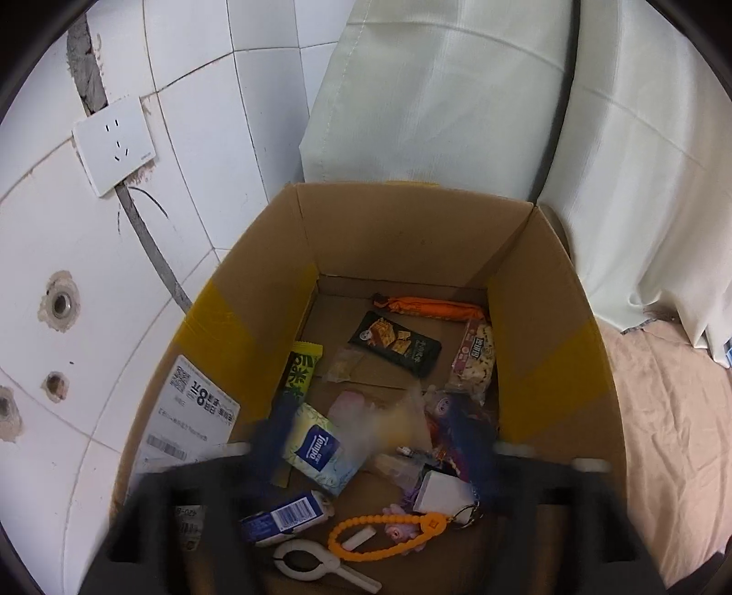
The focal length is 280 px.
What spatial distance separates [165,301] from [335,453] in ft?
0.913

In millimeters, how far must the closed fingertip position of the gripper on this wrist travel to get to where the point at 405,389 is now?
162

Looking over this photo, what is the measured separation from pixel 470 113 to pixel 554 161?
0.113 metres

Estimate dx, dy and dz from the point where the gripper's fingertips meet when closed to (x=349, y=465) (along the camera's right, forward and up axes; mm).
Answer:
(-18, 85, -88)

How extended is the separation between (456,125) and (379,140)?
69 mm

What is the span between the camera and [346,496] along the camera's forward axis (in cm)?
21.9

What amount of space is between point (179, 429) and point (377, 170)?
0.856 feet

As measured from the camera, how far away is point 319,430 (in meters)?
0.225

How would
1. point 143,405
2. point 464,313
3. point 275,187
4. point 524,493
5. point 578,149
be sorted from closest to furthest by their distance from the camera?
point 524,493 < point 143,405 < point 578,149 < point 275,187 < point 464,313

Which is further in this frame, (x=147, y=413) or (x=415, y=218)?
(x=415, y=218)

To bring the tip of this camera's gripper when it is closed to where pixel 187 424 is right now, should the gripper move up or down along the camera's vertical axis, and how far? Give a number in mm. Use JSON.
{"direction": "down", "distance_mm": 32}

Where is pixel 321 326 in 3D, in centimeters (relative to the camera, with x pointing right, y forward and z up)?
(-5.9, 33.6, -0.8)

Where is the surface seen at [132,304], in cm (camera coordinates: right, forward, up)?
(-27.4, 23.7, 1.8)

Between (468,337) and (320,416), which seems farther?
(468,337)

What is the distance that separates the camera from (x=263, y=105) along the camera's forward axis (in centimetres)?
20.4

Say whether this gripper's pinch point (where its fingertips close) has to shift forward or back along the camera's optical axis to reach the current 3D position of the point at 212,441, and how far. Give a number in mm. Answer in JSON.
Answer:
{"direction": "forward", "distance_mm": 34}

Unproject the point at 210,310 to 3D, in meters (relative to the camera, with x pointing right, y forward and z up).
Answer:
(-0.109, 0.169, 0.007)

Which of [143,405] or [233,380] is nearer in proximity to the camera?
[143,405]

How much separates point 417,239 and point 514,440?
21.1 cm

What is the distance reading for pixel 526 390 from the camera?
0.638 ft

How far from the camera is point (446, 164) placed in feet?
0.725

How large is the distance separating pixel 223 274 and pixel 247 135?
5.86 inches

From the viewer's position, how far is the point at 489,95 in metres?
0.156

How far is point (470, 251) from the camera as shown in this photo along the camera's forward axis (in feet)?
0.908

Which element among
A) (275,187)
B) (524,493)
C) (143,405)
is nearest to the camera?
(524,493)

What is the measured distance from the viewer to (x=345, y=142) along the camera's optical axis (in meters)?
0.216

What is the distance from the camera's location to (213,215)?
30.8cm
